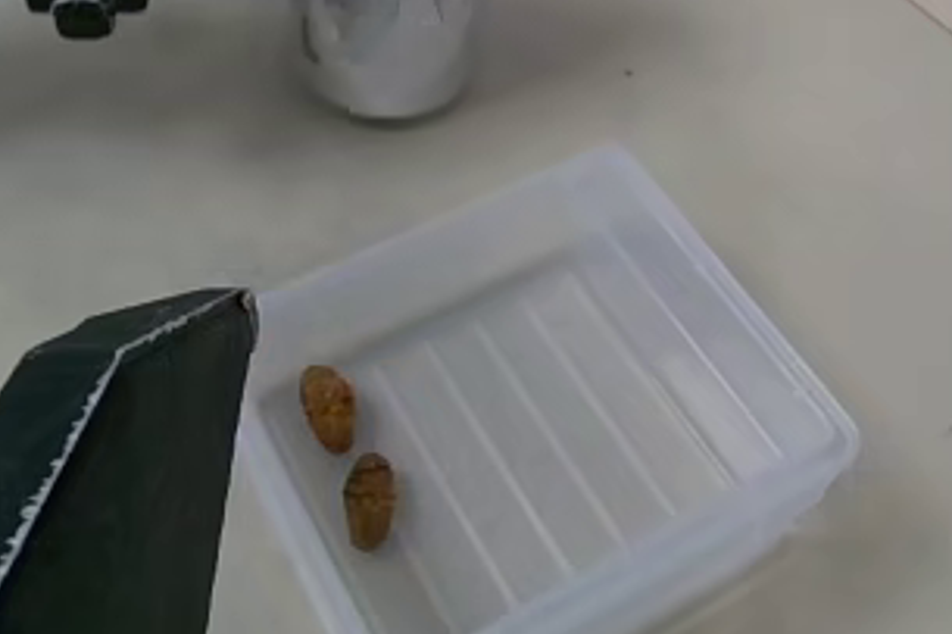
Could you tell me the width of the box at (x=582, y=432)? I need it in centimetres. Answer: Just about 11.7 centimeters.
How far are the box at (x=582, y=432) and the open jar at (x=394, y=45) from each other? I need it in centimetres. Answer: The distance is about 11.0 centimeters.
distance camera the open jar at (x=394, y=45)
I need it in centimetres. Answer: Approximately 31.2 centimeters.
